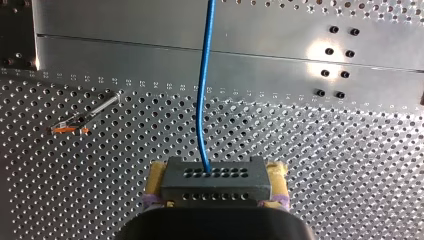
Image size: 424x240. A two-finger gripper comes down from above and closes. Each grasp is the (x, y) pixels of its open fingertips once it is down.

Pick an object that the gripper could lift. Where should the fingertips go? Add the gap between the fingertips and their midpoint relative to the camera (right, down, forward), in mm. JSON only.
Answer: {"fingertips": [[52, 95], [102, 147]], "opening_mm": 73, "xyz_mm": [-145, -7, 323]}

